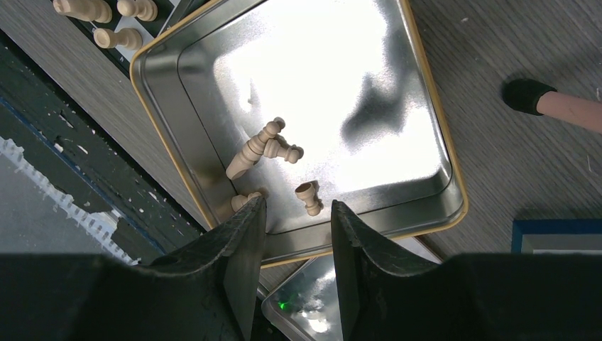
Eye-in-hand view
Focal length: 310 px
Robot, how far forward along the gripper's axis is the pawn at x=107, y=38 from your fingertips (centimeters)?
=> approx. 12.9 cm
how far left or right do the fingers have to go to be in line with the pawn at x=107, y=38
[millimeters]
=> left 137 mm
